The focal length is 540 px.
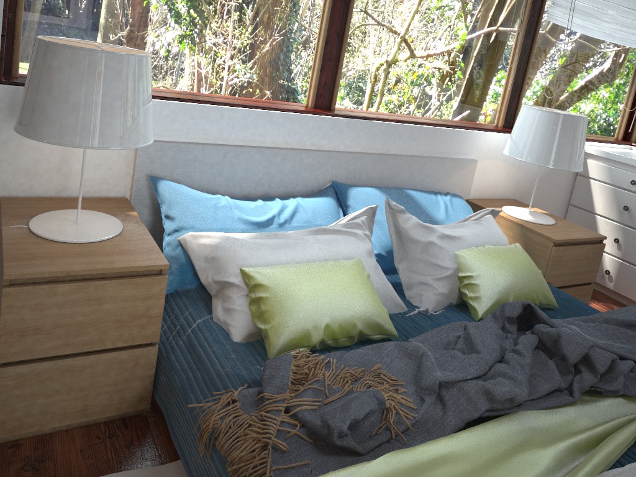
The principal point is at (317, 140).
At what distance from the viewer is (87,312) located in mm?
1512

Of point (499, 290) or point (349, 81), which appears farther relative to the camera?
point (349, 81)

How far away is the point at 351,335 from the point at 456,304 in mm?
646

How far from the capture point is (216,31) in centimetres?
230

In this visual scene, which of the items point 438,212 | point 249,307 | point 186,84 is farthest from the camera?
point 438,212

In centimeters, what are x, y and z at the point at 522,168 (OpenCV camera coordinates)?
(125, 17, 333)

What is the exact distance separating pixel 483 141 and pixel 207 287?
189 cm

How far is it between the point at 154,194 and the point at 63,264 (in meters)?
0.67

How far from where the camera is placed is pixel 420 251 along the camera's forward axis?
7.23ft

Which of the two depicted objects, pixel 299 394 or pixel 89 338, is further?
pixel 89 338

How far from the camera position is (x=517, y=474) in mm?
1193

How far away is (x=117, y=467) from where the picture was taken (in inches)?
58.6

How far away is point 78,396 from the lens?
61.3 inches

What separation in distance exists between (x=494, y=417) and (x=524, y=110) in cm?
172

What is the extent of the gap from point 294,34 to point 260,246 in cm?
106

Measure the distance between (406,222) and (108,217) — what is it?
3.82ft

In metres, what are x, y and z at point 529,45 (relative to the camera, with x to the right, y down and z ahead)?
(1.29, -0.58, 3.29)

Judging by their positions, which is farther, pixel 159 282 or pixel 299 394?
pixel 159 282

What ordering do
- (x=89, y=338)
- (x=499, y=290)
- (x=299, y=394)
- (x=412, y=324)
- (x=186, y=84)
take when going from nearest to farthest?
(x=299, y=394) < (x=89, y=338) < (x=412, y=324) < (x=499, y=290) < (x=186, y=84)

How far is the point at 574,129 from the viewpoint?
2.71 meters

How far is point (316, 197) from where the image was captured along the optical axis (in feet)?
7.86

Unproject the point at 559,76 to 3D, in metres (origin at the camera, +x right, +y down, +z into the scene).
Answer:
(1.49, -0.40, 3.36)

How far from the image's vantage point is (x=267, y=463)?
1.20m
